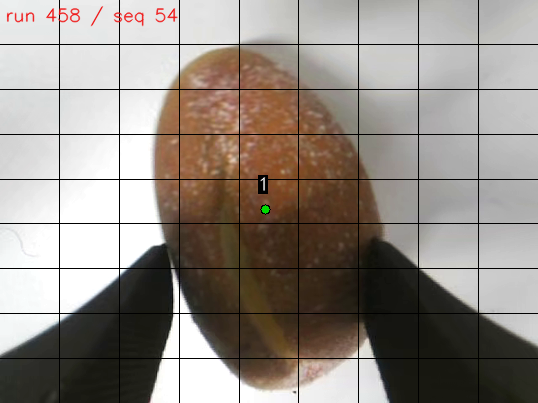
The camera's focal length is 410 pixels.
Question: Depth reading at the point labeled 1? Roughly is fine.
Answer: 103 mm.

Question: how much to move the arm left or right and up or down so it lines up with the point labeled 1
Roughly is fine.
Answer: 0 mm to the left / 25 mm up.

